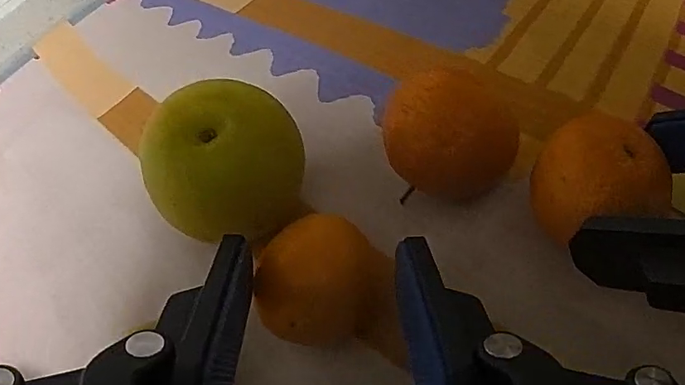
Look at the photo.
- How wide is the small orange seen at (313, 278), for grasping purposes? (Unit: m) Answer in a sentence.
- The small orange seen at (313, 278) has a width of 0.031 meters.
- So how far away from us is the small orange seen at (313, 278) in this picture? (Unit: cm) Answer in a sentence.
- Relative to the camera, the small orange seen at (313, 278) sits at a depth of 11.6 centimeters.
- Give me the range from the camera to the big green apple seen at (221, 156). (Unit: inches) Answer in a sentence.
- The camera is separated from the big green apple seen at (221, 156) by 5.2 inches.
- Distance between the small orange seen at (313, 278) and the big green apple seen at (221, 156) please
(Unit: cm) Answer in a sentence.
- The 3D distance between the small orange seen at (313, 278) and the big green apple seen at (221, 156) comes to 4.0 centimeters.
